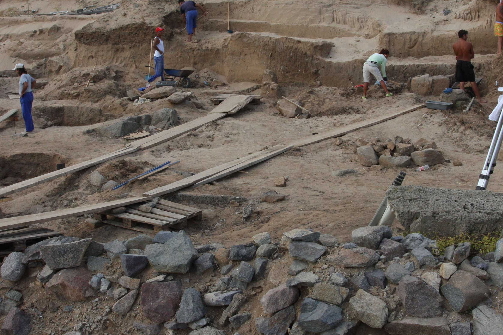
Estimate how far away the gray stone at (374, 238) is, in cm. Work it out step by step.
Opposite edges: (351, 238), (392, 235)
True size ~ 30.6 cm
Size in the image = sqrt((392 - 351)**2 + (238 - 235)**2) = 41 px
Focal length ~ 500 px
Distance = focal length * true size / size in the image = 500 * 30.6 / 41 = 373.2 cm
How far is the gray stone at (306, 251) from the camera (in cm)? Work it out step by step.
Opposite edges: (288, 245), (324, 253)
True size ~ 26.8 cm
Size in the image = sqrt((324 - 288)**2 + (253 - 245)**2) = 37 px
Distance = focal length * true size / size in the image = 500 * 26.8 / 37 = 362.2 cm
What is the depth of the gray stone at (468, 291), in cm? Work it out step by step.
Opposite edges: (448, 304), (481, 279)
True size ~ 26.6 cm
Size in the image = sqrt((481 - 448)**2 + (304 - 279)**2) = 41 px
Distance = focal length * true size / size in the image = 500 * 26.6 / 41 = 324.4 cm
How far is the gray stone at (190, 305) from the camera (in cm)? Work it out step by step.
Opposite edges: (190, 287), (190, 322)
True size ~ 24.8 cm
Size in the image = 322 - 287 = 35 px
Distance = focal length * true size / size in the image = 500 * 24.8 / 35 = 354.3 cm
